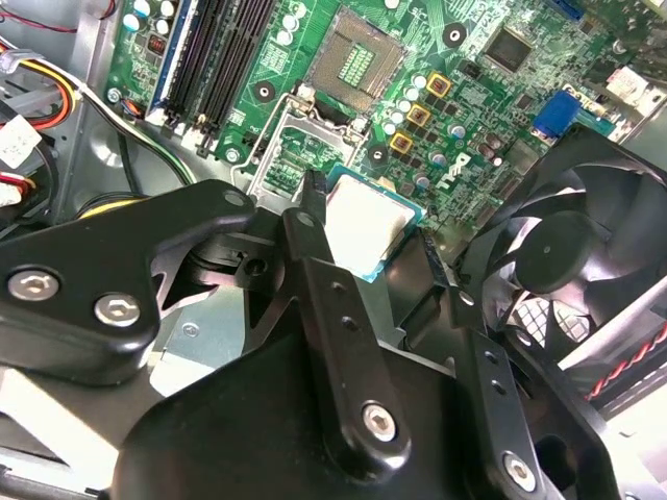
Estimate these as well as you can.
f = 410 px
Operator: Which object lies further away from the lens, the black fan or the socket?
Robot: the socket
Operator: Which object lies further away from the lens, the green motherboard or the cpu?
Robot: the green motherboard
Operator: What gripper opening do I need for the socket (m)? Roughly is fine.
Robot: ~0.04 metres
